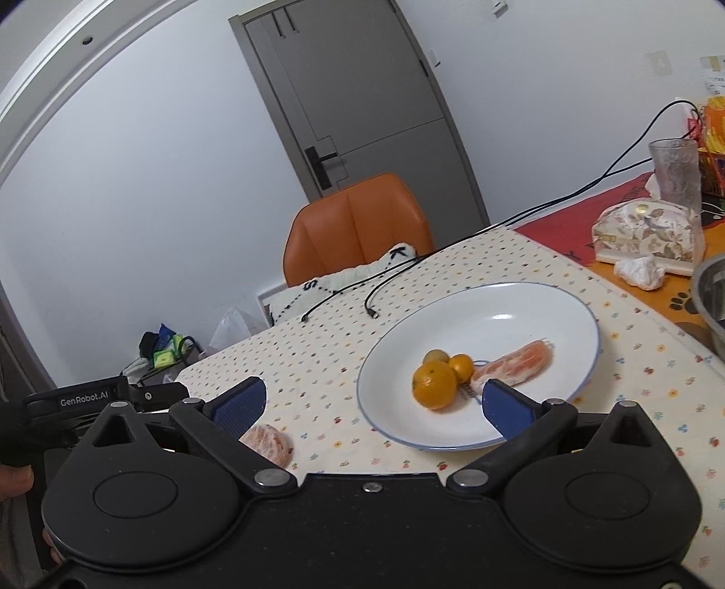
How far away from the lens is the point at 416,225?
852mm

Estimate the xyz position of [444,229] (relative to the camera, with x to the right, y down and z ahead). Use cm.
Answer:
(39.4, -38.4, 181.4)

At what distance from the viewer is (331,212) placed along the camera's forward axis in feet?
3.31

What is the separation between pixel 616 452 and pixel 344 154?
5.749 feet

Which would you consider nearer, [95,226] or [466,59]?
[466,59]

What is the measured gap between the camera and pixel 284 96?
1.47 meters

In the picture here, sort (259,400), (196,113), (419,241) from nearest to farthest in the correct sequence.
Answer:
(259,400)
(419,241)
(196,113)

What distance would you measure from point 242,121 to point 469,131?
45.68 inches

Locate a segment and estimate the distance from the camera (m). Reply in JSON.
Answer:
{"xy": [514, 365], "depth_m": 0.238}

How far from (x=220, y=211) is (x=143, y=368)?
1.05 metres

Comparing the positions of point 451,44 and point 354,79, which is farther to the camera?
point 354,79

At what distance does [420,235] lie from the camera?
848 millimetres

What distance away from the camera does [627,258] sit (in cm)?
30.6

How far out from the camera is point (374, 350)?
1.055 feet

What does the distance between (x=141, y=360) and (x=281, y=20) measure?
2119 mm

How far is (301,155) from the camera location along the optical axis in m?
1.59

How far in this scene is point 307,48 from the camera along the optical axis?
1387 mm

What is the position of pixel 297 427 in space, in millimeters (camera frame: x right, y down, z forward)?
(-77, 130, 322)

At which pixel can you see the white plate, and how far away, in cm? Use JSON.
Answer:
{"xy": [521, 312], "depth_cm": 30.3}
